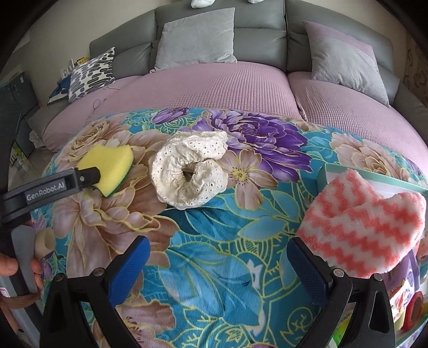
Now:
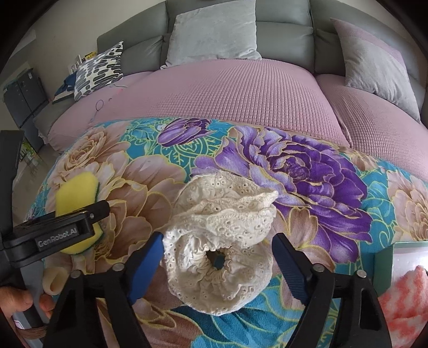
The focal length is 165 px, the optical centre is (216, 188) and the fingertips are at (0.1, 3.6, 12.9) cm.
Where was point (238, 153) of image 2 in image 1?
[207, 123]
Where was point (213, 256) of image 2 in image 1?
[188, 175]
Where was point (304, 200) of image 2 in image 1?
[251, 145]
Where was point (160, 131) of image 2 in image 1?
[153, 116]
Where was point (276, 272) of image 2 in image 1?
[231, 185]
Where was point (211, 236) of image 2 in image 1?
[184, 149]
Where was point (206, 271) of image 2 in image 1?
[183, 183]
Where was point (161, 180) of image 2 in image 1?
[154, 142]
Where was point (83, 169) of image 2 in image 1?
[92, 145]
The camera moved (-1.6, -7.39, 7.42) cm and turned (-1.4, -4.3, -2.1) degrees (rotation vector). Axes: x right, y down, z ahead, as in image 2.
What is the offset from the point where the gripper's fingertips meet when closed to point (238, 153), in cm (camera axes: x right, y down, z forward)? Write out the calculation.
Same point in image 1: (207, 123)
Lens distortion: too large to triangulate
Estimated depth ≈ 18.3 cm
Right of the camera = (x - centre x) * depth / focal length = (238 - 216) * 18.3 / 165 = 2.4 cm
Down from the camera = (y - centre y) * depth / focal length = (153 - 188) * 18.3 / 165 = -3.9 cm
Offset = (right, down, depth) - fingertips = (2.4, -3.9, 18.3) - (0.1, 3.6, 12.9) = (2.3, -7.5, 5.4) cm
Between the fingers? no
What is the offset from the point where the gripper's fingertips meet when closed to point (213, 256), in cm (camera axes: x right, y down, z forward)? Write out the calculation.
Same point in image 1: (188, 175)
Lens distortion: small
With the camera's turn undone = (188, 175) rotated by (1.4, 4.3, 2.1) degrees = (201, 170)
Shift in y = 170 - 256 = -86 px
Pixels from centre = 170 - 188 = -18 px
Depth = (focal length * move down - pixels from centre * move ahead) / shift = (165 * (-7.39) - (-18) * 7.42) / (-86) = (-1219.35 - (-133.56)) / (-86) = -1085.79 / (-86) = 12.6 cm
Right of the camera ≈ -0.3 cm
Down from the camera ≈ 5.5 cm
Offset = (right, down, depth) - fingertips = (-0.3, 5.5, 12.6) - (0.1, 3.6, 12.9) = (-0.4, 1.9, -0.3) cm
Between the fingers? maybe
